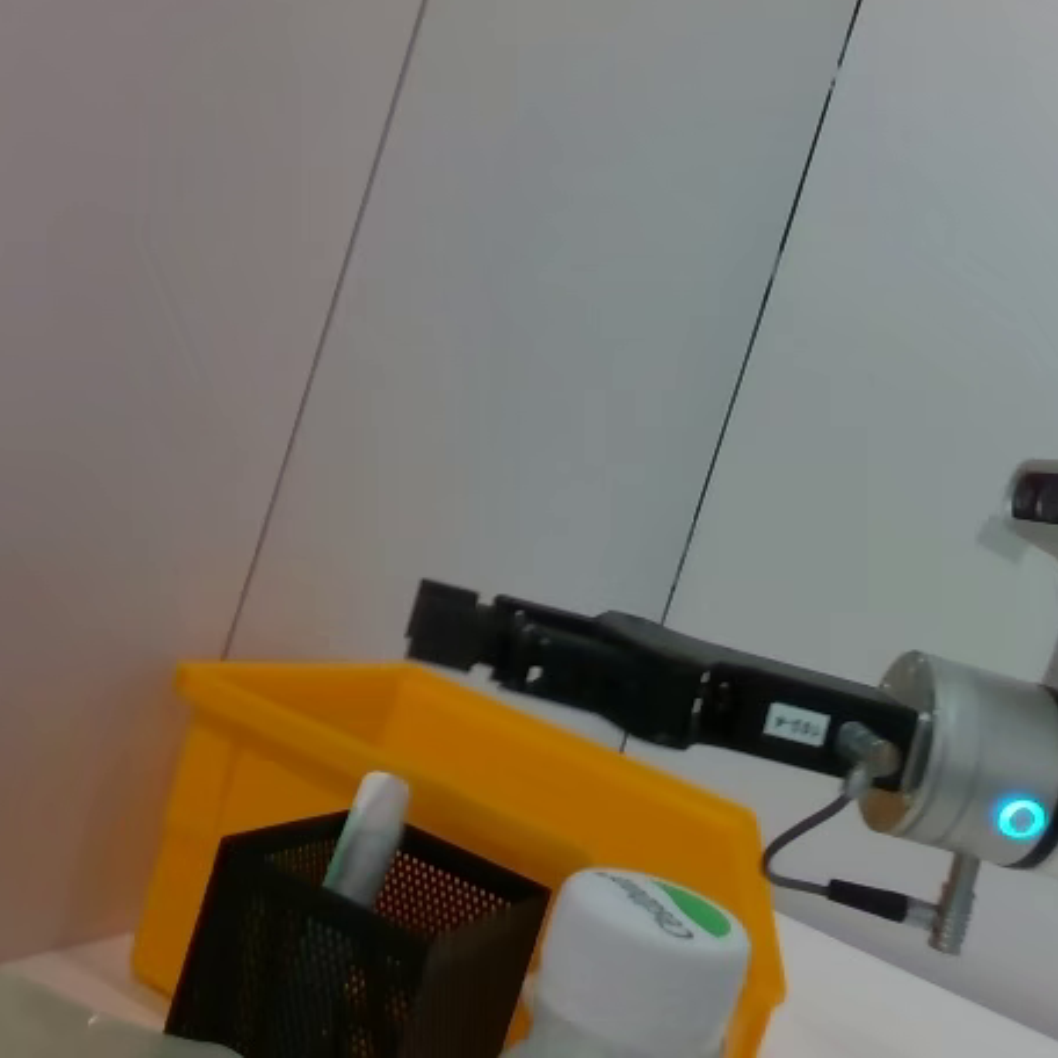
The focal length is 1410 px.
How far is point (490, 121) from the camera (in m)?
0.61
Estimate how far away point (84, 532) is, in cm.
48.6
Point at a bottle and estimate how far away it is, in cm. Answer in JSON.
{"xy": [643, 959], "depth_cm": 20.9}
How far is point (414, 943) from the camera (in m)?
0.37
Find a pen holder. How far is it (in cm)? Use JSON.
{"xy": [298, 970], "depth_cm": 37.9}
